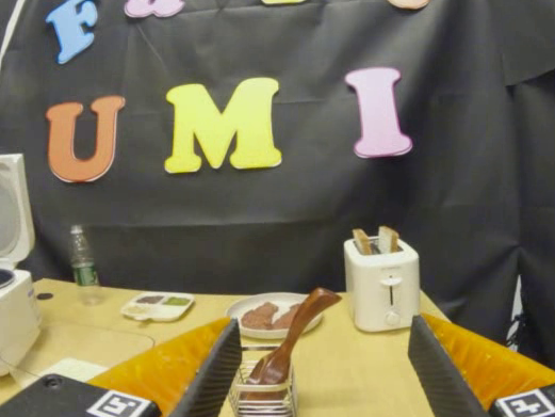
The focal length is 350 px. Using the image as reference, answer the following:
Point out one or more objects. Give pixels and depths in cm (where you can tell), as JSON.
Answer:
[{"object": "wire chopstick holder", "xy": [264, 400]}, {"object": "wooden spoon", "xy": [296, 331], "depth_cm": 39.8}]

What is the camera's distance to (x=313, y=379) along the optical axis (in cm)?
44.9

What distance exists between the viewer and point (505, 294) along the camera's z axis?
2.887 ft

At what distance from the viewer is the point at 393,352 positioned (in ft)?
1.61

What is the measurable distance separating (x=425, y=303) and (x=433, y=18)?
98.3cm

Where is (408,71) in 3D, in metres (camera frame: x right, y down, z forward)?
(0.387, -0.467, 0.901)

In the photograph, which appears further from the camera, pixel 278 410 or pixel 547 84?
pixel 547 84

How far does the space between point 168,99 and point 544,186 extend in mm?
1158

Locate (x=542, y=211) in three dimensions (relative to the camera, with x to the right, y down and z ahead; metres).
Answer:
(0.736, 0.023, 0.748)

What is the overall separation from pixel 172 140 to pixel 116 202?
0.28 meters

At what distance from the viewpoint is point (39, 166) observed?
39.38 inches

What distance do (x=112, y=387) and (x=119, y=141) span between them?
3.479 ft

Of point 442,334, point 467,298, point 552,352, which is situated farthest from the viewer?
point 467,298

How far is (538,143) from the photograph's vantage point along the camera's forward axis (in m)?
0.74

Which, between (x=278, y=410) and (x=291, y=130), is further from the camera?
(x=291, y=130)

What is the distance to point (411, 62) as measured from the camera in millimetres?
898

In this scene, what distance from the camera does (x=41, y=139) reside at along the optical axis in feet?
3.27

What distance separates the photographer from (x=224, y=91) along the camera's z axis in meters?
0.98
